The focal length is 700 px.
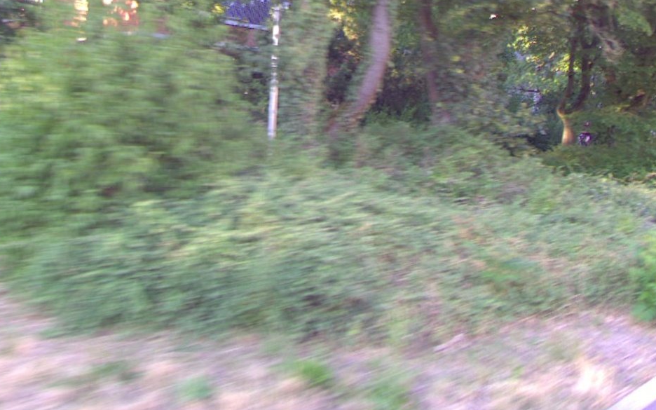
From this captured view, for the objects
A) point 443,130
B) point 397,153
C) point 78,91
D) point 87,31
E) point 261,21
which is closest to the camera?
point 78,91

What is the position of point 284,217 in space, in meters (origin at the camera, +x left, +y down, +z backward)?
(0.32, 0.08, -4.98)

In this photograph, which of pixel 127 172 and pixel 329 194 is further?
pixel 329 194

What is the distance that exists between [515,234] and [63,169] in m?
3.65

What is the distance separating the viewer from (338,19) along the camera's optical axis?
8081 mm

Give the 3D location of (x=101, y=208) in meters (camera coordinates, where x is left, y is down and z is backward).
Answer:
(1.67, 0.04, -5.02)

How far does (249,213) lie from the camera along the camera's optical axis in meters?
4.90

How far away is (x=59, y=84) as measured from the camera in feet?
15.5

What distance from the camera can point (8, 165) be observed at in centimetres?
487

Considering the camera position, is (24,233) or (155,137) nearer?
(24,233)

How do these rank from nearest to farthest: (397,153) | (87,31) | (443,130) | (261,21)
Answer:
(87,31) → (261,21) → (397,153) → (443,130)

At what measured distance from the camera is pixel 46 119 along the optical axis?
4.86m

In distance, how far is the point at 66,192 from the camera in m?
5.16

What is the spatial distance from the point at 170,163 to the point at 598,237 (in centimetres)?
356

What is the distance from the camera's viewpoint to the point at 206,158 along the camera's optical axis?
18.8ft

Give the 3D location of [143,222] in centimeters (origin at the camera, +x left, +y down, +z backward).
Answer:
(130, 13, -483)

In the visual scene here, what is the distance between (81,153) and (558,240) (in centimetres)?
396

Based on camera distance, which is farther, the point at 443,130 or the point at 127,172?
the point at 443,130

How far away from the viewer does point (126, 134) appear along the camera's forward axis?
5.06 m

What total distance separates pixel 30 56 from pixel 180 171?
1.43 metres

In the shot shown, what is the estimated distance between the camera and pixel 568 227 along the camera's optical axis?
6878 mm

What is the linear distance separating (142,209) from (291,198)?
3.57 ft

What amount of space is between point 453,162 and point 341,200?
3.11m
